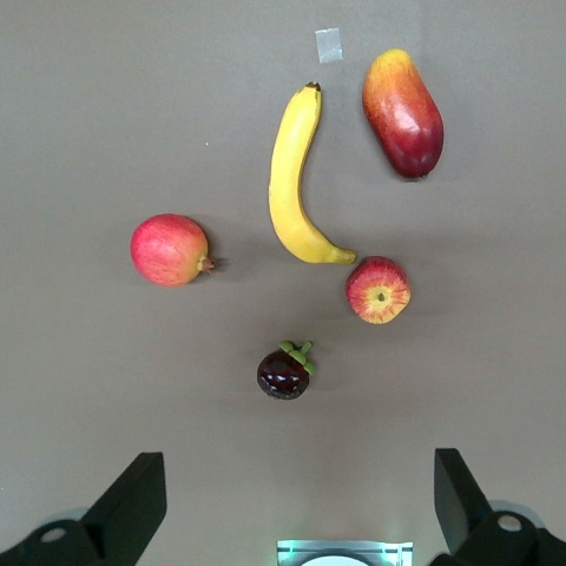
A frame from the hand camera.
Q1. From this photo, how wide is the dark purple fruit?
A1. 6.4 centimetres

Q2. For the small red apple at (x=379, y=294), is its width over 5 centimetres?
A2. Yes

